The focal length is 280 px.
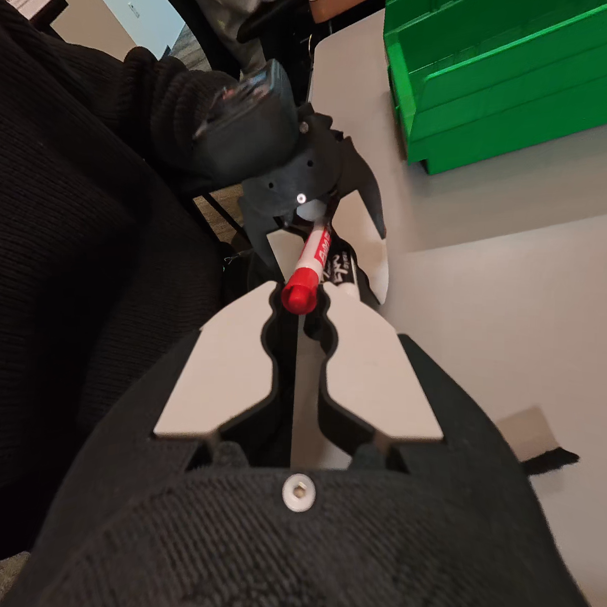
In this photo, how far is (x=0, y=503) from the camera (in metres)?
0.206

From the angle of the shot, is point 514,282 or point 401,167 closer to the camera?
point 514,282

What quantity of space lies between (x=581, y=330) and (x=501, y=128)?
0.175 metres

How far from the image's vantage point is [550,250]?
0.215 metres

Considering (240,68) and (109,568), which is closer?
(109,568)

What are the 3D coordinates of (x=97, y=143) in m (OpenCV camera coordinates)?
(-0.199, -0.155, 0.264)

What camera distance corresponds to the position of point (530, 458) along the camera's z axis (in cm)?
17.2

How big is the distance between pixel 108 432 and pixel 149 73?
1.330 ft

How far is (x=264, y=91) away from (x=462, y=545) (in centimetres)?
13.7

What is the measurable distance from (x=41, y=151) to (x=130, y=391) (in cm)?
27.2

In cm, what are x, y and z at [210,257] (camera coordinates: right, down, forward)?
(-12.3, -6.0, 36.3)

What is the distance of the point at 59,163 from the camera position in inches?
9.27

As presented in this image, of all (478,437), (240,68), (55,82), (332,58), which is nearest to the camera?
(478,437)

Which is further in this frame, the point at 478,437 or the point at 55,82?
the point at 55,82

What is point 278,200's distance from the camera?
0.643 ft

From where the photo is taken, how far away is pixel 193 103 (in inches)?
11.60

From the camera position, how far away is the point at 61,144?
9.47 inches

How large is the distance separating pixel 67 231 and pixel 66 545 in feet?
0.872

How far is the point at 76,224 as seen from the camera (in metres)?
0.240

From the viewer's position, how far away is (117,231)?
0.275 metres

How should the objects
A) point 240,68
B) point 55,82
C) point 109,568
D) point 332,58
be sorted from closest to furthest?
point 109,568
point 55,82
point 332,58
point 240,68

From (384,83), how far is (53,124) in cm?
38.3

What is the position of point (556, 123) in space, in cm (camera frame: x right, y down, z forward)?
(21.1, -15.1, 23.3)
